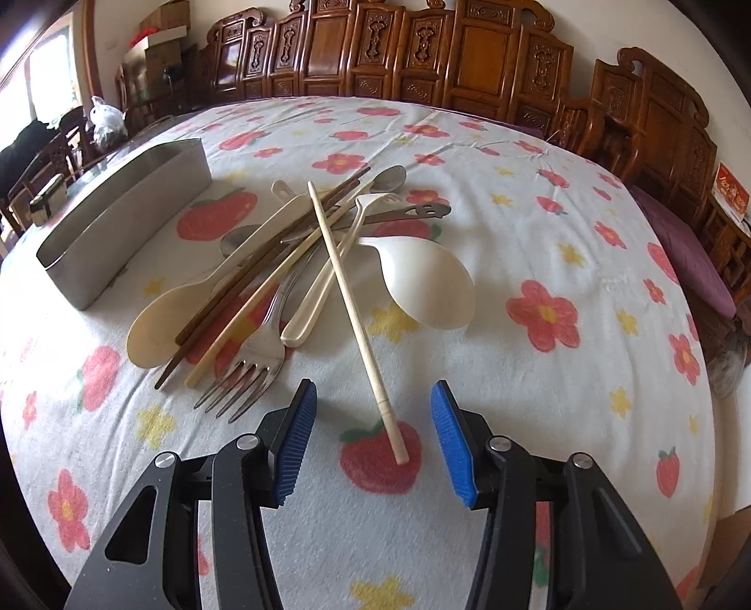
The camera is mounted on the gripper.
Prompt: With left and right reversed by mistake, which of the cream plastic fork at x=298, y=329 or the wide white ladle at x=428, y=282 would be picked as 'the one on the left'?
(a) the wide white ladle
(b) the cream plastic fork
Response: a

Prompt: Suppose someone rolled the cream plastic fork at x=298, y=329 directly at the wide white ladle at x=428, y=282. Would it head toward the right or left of the photo?
(a) right
(b) left
Response: a

